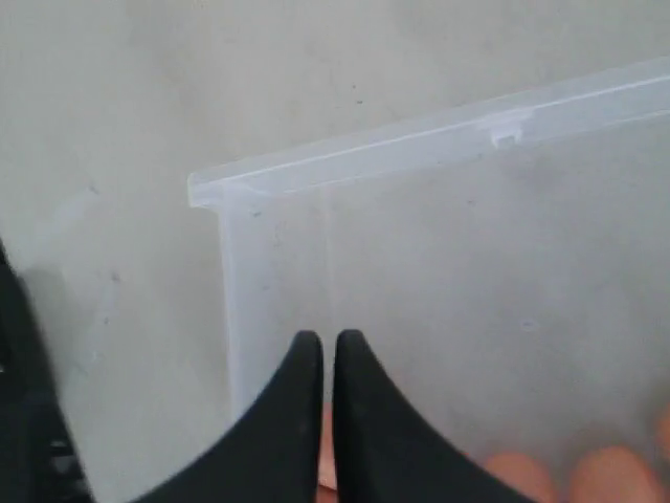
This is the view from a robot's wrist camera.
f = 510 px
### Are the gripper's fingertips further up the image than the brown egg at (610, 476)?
yes

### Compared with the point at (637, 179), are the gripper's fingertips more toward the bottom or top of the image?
bottom

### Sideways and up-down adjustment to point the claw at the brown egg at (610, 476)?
right by 13.4 centimeters; down by 12.5 centimeters

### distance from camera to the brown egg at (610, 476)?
24.8 centimeters

